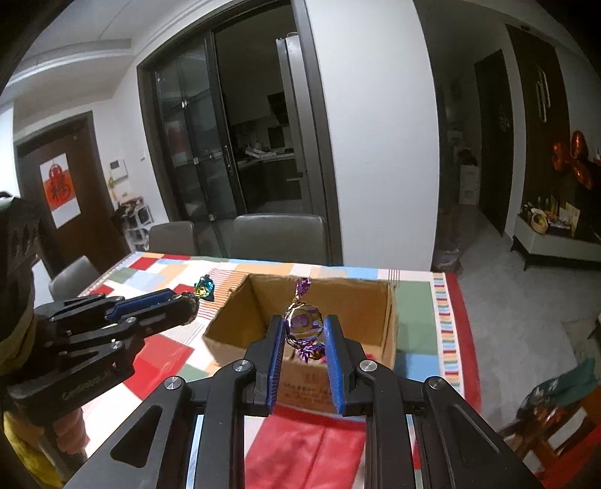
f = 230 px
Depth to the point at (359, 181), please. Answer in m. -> 1.22 meters
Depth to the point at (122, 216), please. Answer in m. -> 1.73 meters
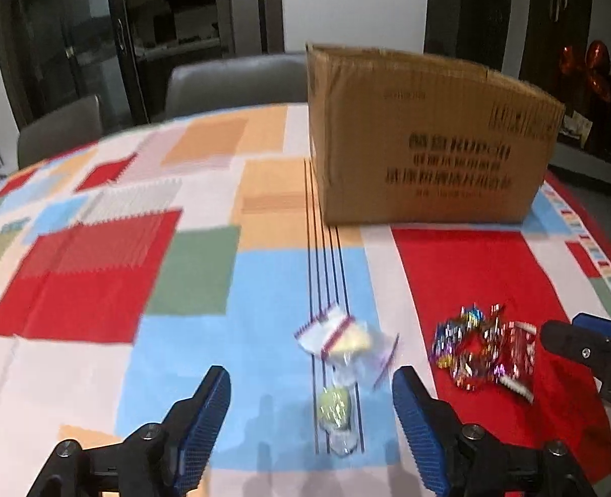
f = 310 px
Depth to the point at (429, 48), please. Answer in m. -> 2.77 meters
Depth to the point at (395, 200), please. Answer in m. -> 0.27 meters
